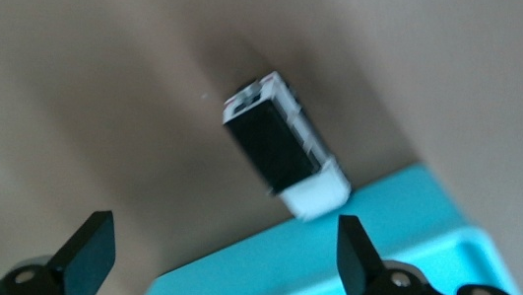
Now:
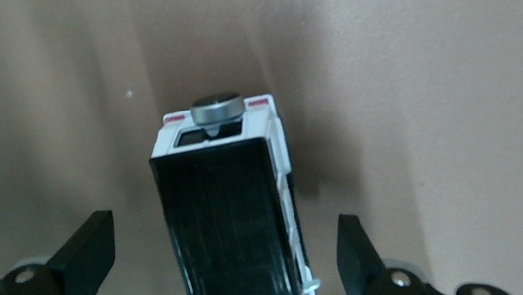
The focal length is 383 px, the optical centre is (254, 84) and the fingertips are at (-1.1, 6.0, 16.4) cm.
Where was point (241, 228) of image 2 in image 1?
[275, 144]
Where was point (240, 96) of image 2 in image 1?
[258, 79]
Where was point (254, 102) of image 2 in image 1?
[266, 79]
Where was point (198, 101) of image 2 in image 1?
[238, 89]
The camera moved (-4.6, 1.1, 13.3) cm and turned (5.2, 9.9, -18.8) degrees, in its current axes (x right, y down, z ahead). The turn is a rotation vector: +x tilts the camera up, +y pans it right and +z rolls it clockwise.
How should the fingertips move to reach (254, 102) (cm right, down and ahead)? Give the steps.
Same point in image 1: (266, 79)
Lens distortion: small
With the camera's turn undone = (266, 79) rotated by (-5.2, -9.9, 18.8) degrees = (196, 107)
Disparity in x = 196 - 254 = -58 px
Pixels from centre = 196 - 254 = -58 px
Depth = (focal length * move right - pixels from centre * move ahead) / disparity = (383 * (-4.6) - (-58) * 13.3) / (-58) = (-1761.8 - (-771.4)) / (-58) = -990.4 / (-58) = 17.1 cm
Right of the camera = (x - centre x) * depth / focal length = (254 - 254) * 17.1 / 383 = 0.0 cm
Down from the camera = (y - centre y) * depth / focal length = (102 - 84) * 17.1 / 383 = 0.8 cm
From the fingertips = (right, down, depth) - fingertips = (0.0, 0.8, 17.1) - (-1.1, 6.0, 16.4) = (1.1, -5.2, 0.7) cm
Between the fingers? no
